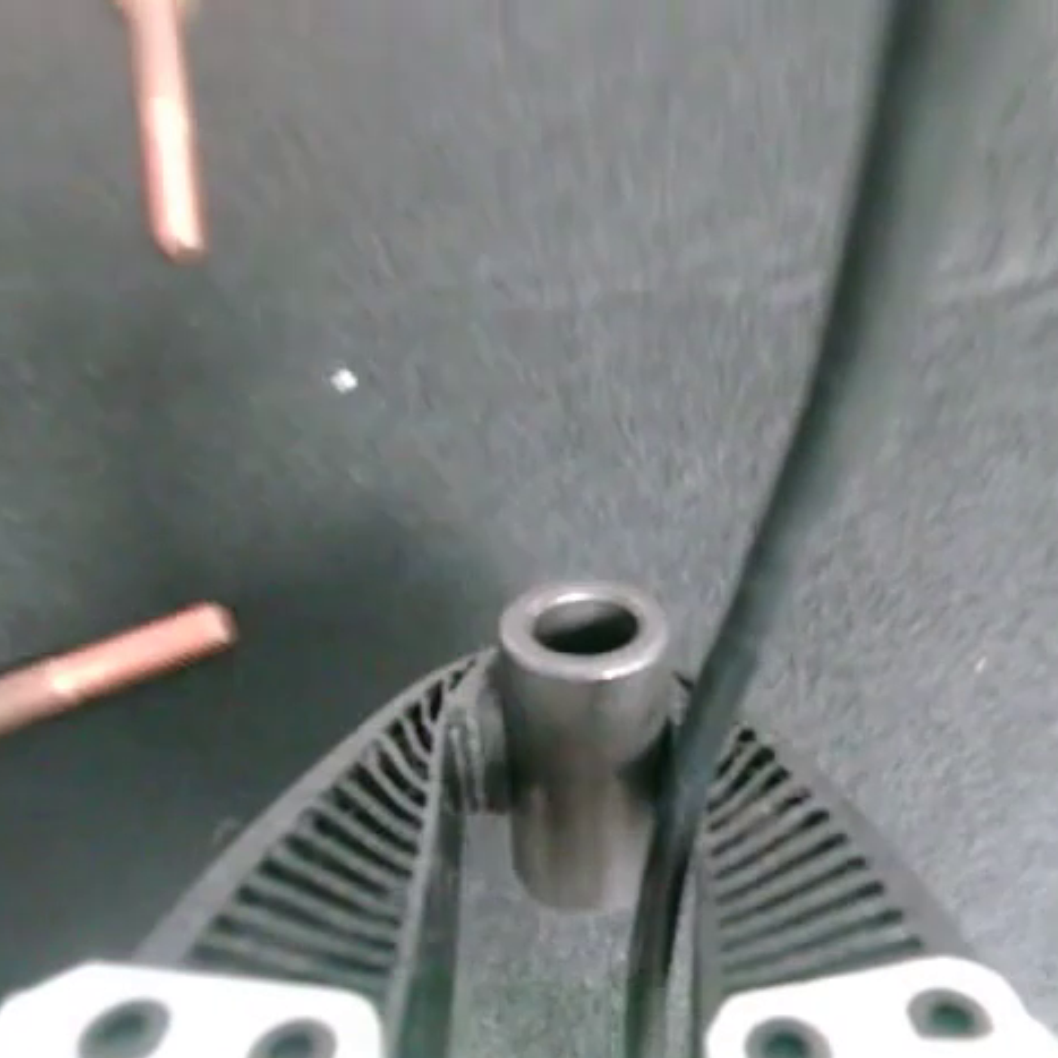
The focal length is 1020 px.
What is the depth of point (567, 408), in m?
0.208
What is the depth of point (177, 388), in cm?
21.4
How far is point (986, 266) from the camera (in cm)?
21.1
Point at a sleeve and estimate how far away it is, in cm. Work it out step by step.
Location: (569, 828)
Edges: (508, 749), (667, 744)
Apparent span = √((667 - 508)² + (749 - 744)²) = 159 px
Actual span ≈ 1.8 cm
Distance = focal length · actual span / apparent span = 1020 · 1.8 / 159 = 11.5 cm
